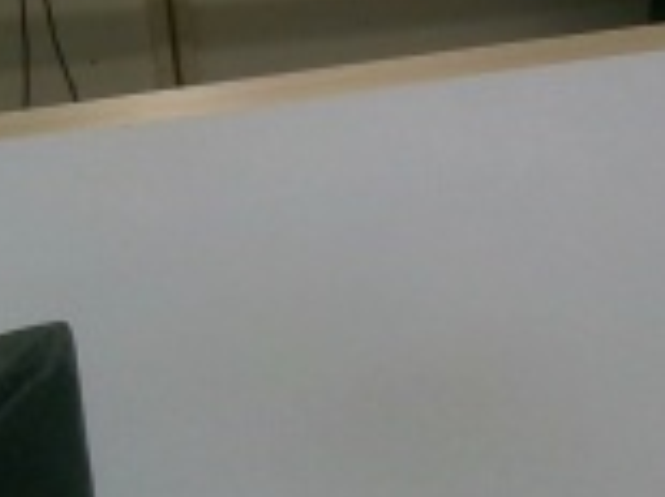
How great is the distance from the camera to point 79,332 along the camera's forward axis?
28.7 centimetres

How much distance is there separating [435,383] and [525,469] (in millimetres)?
41

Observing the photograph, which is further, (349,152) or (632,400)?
(349,152)

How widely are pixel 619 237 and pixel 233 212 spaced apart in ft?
0.463

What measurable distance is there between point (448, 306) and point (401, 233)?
4.9 cm

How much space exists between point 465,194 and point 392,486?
0.161m

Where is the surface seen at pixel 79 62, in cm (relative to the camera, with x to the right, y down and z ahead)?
(-38.1, -28.4, 149.2)

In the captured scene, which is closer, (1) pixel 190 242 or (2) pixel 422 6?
(1) pixel 190 242

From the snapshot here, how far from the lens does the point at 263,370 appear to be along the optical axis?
266 mm

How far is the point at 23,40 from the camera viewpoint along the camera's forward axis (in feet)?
4.691

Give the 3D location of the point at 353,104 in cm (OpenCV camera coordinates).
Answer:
(1.1, -6.7, 44.3)

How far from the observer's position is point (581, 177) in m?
0.369

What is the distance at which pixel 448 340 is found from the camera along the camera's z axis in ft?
0.900

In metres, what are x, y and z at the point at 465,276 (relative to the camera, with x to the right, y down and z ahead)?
(0.045, 0.009, 0.306)

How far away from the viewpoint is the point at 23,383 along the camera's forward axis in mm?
82

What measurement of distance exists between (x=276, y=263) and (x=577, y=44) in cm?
34.1

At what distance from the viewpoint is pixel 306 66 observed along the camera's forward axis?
166.9 centimetres

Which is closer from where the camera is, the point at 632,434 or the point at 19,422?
the point at 19,422

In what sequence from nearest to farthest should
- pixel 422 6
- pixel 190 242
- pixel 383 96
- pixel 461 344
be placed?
pixel 461 344, pixel 190 242, pixel 383 96, pixel 422 6

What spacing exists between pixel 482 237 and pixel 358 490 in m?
0.133

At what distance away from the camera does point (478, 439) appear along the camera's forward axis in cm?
23.6

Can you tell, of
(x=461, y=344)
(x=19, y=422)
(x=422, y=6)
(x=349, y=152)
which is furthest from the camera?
(x=422, y=6)

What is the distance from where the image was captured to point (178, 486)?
8.96 inches
